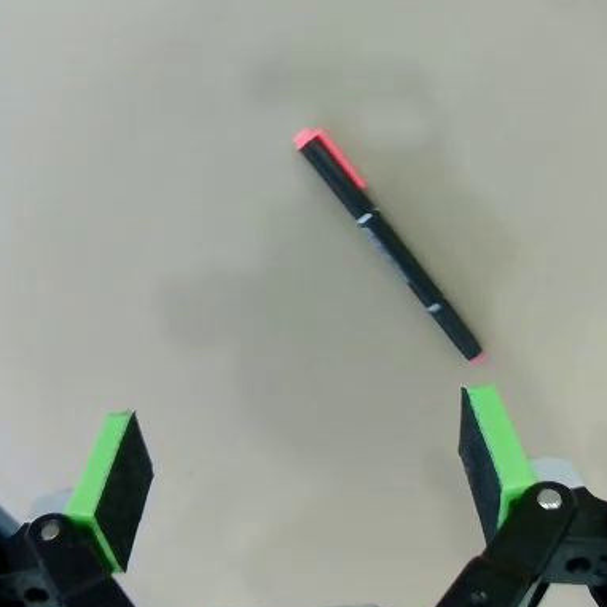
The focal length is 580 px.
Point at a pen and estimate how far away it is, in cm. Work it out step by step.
Location: (346, 182)
Opposite edges: (304, 131), (483, 355)
Apparent size = √((483 - 304)² + (355 - 131)²) = 287 px
Actual size ≈ 13.5 cm
Distance from the camera = focal length × actual size / apparent size = 580 × 13.5 / 287 = 27.3 cm
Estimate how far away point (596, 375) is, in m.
0.263
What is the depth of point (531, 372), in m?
0.269
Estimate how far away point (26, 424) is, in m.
0.330
